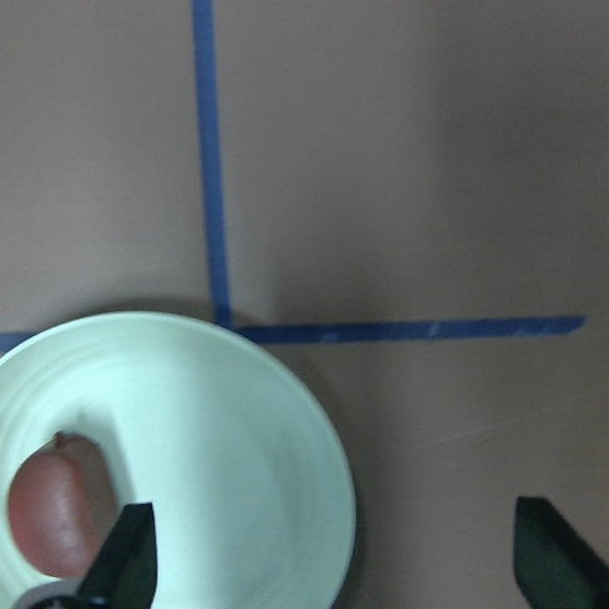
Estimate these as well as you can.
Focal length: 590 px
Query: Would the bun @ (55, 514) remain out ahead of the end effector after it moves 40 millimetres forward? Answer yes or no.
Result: yes
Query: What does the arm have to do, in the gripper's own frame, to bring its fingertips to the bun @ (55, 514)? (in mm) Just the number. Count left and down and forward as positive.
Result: [116, 47, 98]
